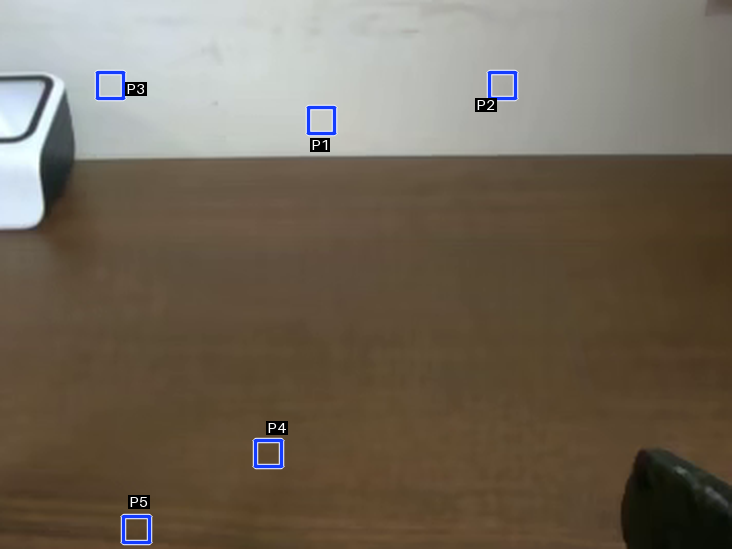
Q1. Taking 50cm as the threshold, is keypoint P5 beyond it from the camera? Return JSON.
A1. {"result": false}

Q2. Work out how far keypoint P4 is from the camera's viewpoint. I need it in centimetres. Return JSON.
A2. {"result_cm": 32.0}

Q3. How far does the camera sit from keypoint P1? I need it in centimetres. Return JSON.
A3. {"result_cm": 60.6}

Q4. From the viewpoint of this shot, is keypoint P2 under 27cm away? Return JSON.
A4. {"result": false}

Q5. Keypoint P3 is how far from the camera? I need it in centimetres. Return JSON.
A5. {"result_cm": 57.2}

